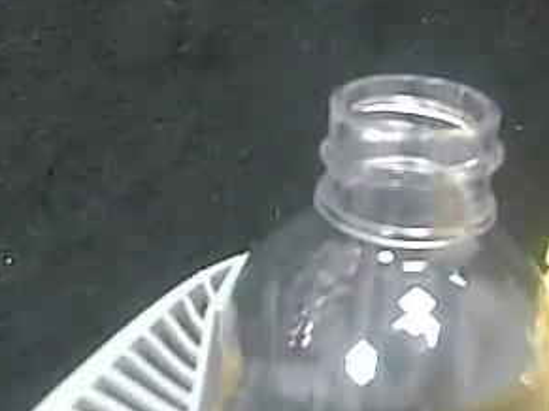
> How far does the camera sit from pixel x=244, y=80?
Close to 19.7 centimetres.
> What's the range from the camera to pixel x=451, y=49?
20.2 centimetres from the camera.
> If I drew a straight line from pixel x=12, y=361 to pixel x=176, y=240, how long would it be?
Around 4.0 centimetres.
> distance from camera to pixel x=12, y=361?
18.6 centimetres, roughly.
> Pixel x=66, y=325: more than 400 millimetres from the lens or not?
Nope.
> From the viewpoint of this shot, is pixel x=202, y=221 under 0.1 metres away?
Nope.
